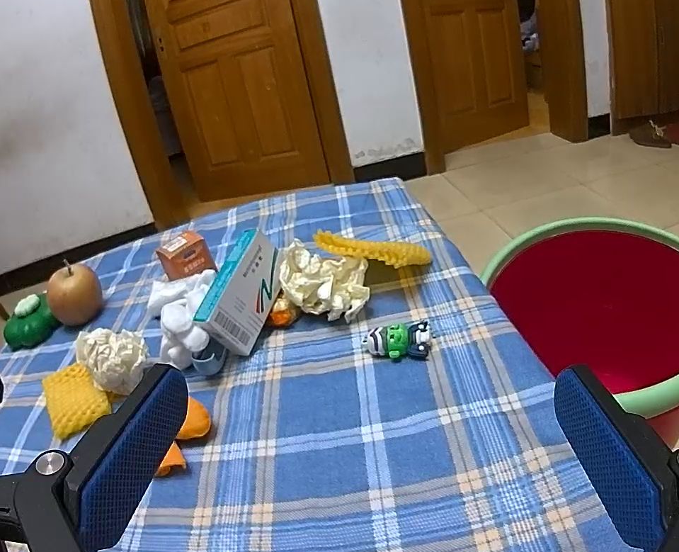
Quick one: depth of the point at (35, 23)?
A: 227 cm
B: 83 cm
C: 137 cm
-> C
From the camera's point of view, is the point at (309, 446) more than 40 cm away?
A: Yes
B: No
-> B
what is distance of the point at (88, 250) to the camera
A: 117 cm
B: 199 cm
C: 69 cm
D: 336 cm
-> B
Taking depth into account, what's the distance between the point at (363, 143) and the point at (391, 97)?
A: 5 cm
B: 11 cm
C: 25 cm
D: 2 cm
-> C
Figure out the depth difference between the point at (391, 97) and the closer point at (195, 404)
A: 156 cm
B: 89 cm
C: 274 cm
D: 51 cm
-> A
